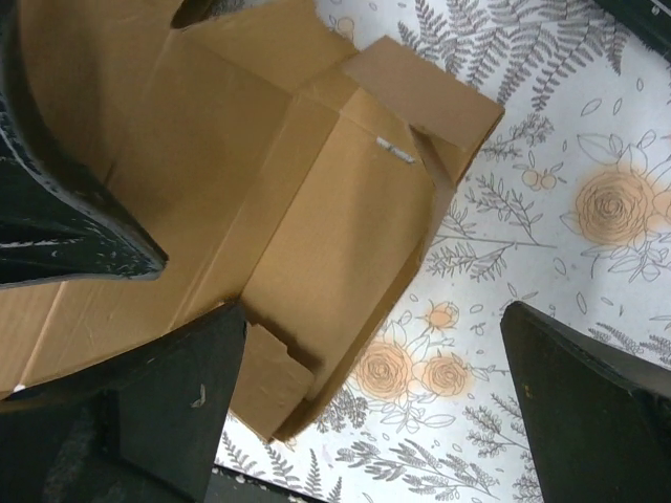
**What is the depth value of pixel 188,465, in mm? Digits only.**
108

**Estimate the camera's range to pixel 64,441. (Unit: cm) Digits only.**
6.8

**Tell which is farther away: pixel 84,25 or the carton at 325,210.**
carton at 325,210

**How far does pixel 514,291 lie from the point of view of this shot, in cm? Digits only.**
26.5

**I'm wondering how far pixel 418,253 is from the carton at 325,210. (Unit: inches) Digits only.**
2.7

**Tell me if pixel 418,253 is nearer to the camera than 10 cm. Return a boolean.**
false

